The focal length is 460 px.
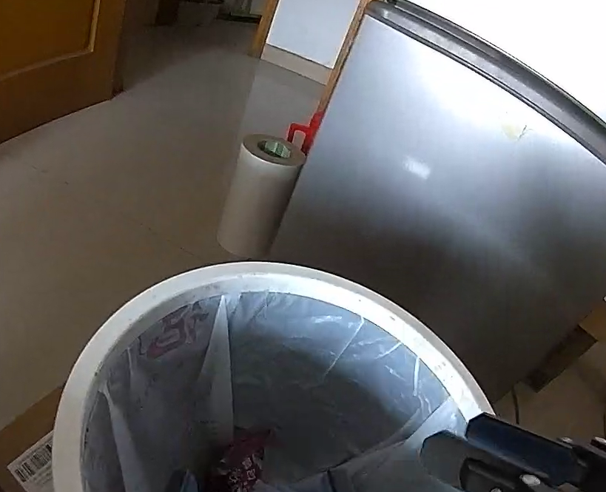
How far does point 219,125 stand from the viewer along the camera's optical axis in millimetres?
1545

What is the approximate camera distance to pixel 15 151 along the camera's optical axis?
1087 millimetres

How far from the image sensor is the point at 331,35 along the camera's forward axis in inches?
87.47

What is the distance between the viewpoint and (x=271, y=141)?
0.96 m

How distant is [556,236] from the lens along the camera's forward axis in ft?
1.82

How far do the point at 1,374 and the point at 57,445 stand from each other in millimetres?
620

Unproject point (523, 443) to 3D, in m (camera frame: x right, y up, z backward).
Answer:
(0.099, -0.079, -0.169)

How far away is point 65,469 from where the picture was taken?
14.6 centimetres

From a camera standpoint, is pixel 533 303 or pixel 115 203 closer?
pixel 533 303

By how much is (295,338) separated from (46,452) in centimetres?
29.8

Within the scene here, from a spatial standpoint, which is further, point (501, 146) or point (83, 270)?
point (83, 270)

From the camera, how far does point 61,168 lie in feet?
3.55

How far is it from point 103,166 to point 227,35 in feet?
6.16

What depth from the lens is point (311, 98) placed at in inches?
82.33

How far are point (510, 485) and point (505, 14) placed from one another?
0.54 meters

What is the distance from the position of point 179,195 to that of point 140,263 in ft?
0.93

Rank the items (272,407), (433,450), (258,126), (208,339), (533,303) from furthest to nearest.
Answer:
(258,126) → (533,303) → (272,407) → (208,339) → (433,450)

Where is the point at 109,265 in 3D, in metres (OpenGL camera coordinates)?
(-0.396, -0.027, -0.882)

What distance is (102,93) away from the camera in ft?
4.63

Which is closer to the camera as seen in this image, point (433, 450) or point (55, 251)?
point (433, 450)

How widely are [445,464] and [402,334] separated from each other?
5.34 inches

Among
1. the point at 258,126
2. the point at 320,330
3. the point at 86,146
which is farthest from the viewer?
the point at 258,126

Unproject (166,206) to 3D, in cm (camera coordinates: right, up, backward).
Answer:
(-33.1, 10.7, -109.1)
